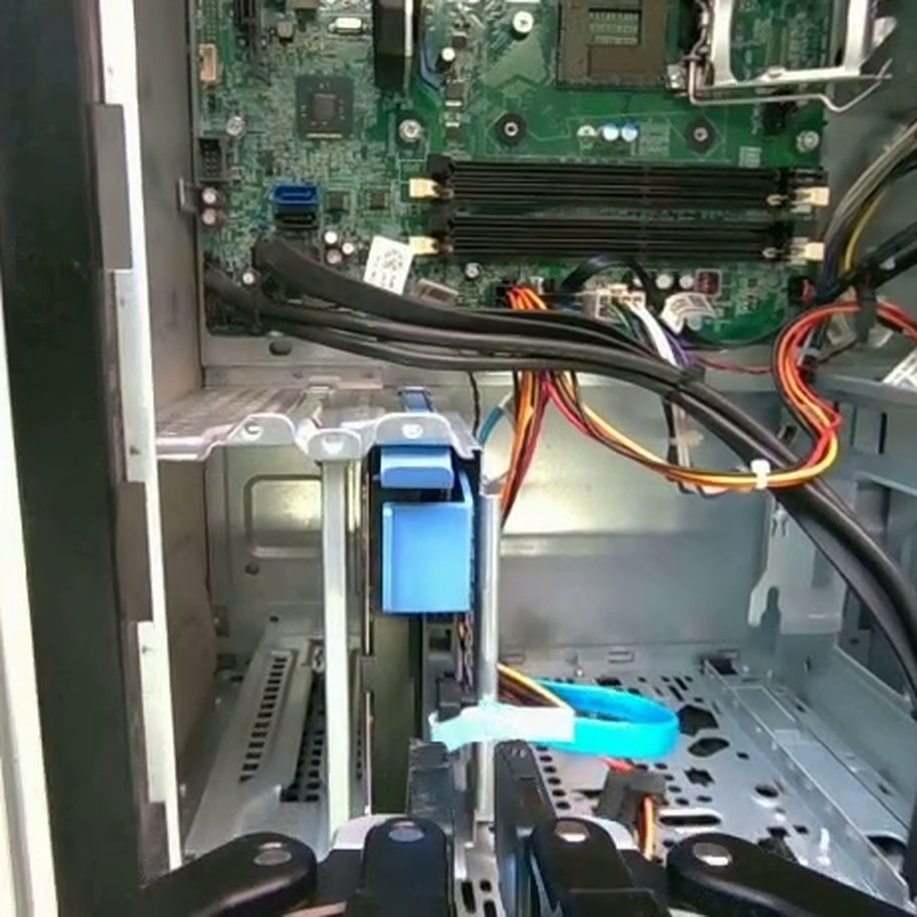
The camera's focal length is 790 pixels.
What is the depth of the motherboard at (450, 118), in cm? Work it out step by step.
Actual size ≈ 24.3 cm
Edges: (195, 82), (819, 171)
Apparent size = sqrt((819 - 195)^2 + (171 - 82)^2) = 630 px
Distance from the camera = focal length * actual size / apparent size = 790 * 24.3 / 630 = 30.5 cm
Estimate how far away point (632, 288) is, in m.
0.30
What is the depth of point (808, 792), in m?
0.26
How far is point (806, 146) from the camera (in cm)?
30.8
